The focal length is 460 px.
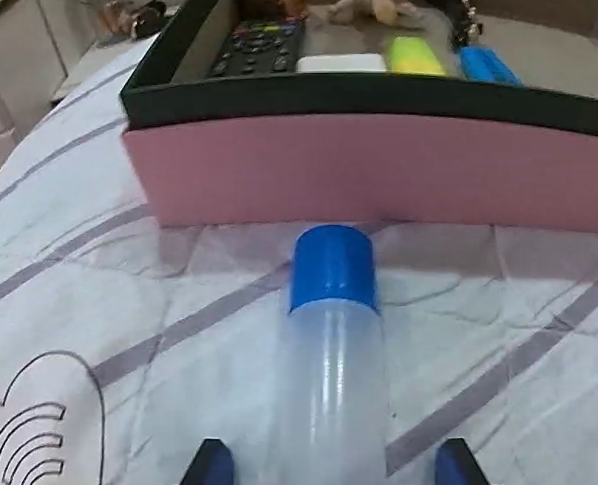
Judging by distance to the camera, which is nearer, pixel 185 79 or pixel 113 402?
pixel 113 402

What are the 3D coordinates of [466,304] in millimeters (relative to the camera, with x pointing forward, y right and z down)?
(138, 53, 19)

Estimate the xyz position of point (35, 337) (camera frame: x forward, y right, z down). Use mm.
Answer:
(137, -92, 29)

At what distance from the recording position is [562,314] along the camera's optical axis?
0.13 m

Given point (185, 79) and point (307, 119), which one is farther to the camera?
point (185, 79)

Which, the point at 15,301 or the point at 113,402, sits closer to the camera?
the point at 113,402

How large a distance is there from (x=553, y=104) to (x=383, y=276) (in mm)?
79

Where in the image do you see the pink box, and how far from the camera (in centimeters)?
(415, 178), 14.7 centimeters

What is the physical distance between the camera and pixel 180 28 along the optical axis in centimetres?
17.6

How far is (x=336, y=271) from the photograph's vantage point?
123 millimetres

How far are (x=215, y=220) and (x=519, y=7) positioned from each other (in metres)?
0.29

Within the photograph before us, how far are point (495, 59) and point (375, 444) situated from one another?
20.3 centimetres

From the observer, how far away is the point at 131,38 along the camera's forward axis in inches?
37.30

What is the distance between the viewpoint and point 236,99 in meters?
0.13

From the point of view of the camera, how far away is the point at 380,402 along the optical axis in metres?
0.11

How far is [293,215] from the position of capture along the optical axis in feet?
0.53

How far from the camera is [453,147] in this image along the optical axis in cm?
13.6

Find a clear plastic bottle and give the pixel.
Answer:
(333, 362)

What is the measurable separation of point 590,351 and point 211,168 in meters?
0.14
